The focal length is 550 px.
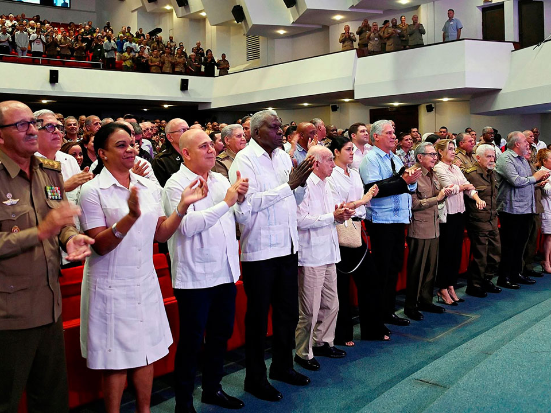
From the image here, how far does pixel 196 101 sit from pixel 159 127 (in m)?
4.58

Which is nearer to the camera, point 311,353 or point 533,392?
point 533,392

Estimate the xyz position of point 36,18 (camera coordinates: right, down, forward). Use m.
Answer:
(-7.16, -5.63, 16.66)

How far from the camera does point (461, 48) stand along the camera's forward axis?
469 inches

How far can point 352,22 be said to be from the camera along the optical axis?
1631 centimetres

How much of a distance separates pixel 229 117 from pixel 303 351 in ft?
50.4

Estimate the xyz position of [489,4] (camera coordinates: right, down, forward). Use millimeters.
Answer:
(5360, -5058, 13794)

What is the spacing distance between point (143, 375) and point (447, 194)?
2.97m

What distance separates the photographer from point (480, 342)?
138 inches

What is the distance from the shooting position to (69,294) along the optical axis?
3.11m

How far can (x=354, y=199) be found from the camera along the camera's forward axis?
13.1ft

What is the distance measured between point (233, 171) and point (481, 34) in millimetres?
12825

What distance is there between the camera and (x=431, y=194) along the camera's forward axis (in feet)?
15.4

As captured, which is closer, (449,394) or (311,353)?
(449,394)

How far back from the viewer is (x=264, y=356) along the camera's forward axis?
3.82 m

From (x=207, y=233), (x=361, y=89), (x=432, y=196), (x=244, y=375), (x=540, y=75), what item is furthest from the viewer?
(x=361, y=89)

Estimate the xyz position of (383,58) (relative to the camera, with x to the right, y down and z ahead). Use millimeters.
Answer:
(2594, -3561, 13320)

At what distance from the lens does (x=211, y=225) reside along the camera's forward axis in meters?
2.73

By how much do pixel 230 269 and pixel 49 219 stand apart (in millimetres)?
1101

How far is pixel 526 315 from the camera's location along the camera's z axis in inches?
169

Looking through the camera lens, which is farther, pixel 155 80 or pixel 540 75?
pixel 155 80

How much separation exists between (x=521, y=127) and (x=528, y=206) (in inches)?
377

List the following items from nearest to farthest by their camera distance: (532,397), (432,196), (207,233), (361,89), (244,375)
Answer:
1. (532,397)
2. (207,233)
3. (244,375)
4. (432,196)
5. (361,89)
